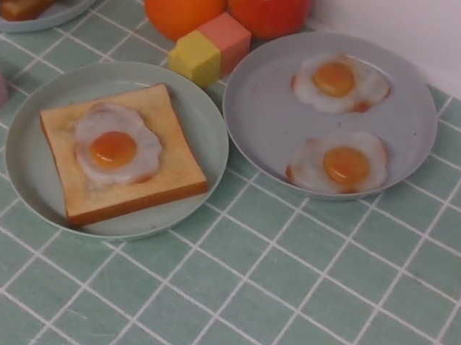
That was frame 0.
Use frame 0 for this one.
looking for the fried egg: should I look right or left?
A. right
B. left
B
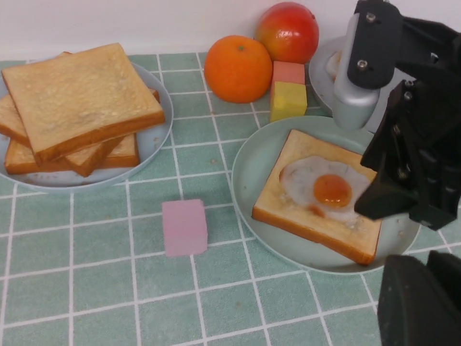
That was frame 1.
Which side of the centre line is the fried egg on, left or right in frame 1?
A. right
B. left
A
